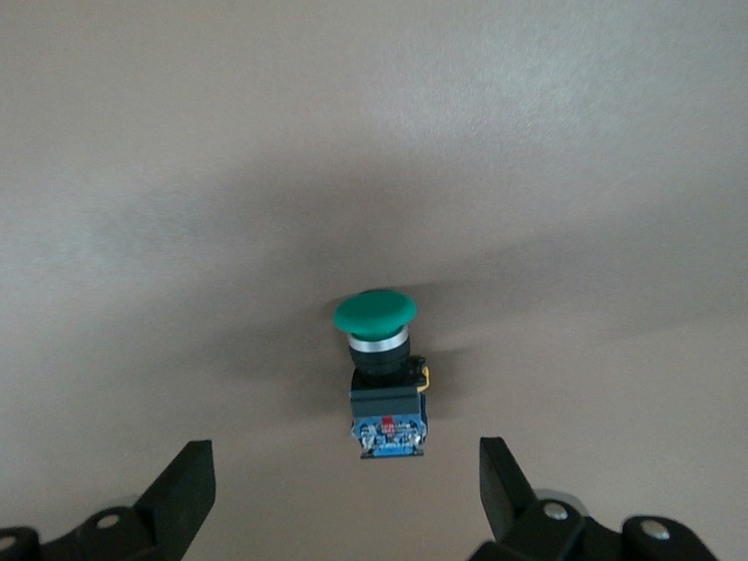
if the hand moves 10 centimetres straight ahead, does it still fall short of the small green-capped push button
No.
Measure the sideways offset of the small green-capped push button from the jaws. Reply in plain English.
Something like 1 centimetre right.
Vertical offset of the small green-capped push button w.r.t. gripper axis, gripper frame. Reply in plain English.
It's 4 centimetres up.
